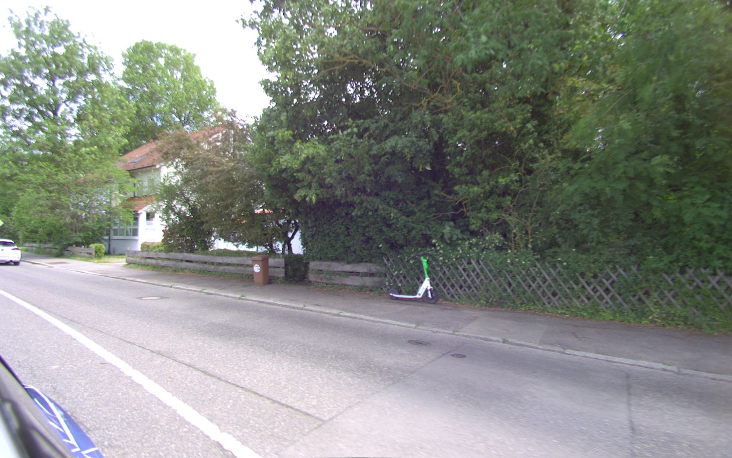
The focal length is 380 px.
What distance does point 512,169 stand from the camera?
9229 millimetres

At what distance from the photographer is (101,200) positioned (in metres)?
28.8

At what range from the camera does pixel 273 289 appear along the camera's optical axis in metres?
11.5

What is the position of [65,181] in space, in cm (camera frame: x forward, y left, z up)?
(2507, 1943, 293)

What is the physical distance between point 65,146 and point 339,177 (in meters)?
29.0

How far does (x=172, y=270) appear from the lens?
54.2 feet

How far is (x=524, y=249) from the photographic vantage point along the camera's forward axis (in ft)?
28.8

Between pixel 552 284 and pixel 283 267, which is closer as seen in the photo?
pixel 552 284

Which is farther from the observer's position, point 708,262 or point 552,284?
point 552,284

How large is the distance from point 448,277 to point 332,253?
11.2 feet

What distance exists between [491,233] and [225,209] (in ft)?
28.5

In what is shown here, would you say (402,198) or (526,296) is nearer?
(526,296)

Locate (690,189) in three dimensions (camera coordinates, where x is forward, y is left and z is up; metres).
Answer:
(6.75, -5.86, 0.65)

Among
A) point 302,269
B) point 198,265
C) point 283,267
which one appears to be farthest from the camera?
point 198,265

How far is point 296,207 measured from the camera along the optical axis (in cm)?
1126

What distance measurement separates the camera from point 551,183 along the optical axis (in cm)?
839

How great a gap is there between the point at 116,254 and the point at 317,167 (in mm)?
30382

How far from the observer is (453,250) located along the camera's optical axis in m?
8.98

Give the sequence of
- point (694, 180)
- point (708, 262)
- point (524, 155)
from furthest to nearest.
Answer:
point (524, 155), point (694, 180), point (708, 262)

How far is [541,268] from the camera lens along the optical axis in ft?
25.7

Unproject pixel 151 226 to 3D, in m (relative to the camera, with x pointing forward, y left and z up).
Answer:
(31.27, 17.16, 0.06)

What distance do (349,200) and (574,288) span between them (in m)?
5.14

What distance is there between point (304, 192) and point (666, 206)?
7279 millimetres
